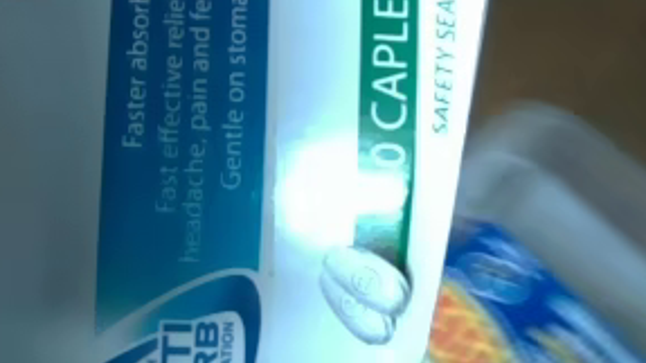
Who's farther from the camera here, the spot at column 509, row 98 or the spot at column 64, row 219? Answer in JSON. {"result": "spot at column 509, row 98"}
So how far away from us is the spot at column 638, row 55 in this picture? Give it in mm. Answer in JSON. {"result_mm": 492}
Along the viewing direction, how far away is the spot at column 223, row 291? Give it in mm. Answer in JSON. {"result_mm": 66}
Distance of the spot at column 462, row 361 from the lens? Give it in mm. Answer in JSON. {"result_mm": 355}
